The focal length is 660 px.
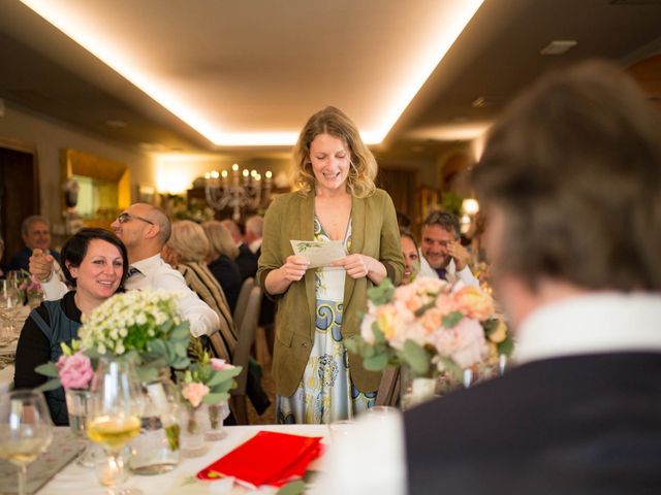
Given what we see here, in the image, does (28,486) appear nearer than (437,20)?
Yes

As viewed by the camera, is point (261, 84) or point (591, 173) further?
point (261, 84)

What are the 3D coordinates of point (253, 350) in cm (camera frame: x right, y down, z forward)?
(-70, 94, 602)

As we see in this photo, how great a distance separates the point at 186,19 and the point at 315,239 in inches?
111

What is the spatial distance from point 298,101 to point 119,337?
6453 mm

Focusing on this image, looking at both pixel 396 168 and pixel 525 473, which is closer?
pixel 525 473

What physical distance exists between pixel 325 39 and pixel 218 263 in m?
1.93

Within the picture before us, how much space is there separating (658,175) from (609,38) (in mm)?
4882

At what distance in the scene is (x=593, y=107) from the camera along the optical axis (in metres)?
0.70

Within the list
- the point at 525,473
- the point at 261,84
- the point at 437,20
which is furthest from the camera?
the point at 261,84

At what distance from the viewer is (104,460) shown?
1473 millimetres

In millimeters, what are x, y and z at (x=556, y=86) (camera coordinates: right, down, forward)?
(252, -180, 738)

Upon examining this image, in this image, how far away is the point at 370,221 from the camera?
247cm

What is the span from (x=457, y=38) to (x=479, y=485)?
459cm

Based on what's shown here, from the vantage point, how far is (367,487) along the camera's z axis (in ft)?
2.38

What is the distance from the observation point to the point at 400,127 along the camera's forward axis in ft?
28.7

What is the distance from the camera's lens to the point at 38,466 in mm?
1529

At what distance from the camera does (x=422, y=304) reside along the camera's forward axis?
1.35m

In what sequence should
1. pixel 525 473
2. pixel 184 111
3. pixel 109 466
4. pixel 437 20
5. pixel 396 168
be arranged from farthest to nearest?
pixel 396 168
pixel 184 111
pixel 437 20
pixel 109 466
pixel 525 473

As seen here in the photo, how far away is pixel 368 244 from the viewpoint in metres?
2.45

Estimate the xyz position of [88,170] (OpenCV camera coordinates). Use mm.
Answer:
(-3275, -1040, 8938)

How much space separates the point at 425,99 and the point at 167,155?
21.3 ft

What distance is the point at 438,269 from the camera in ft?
13.4
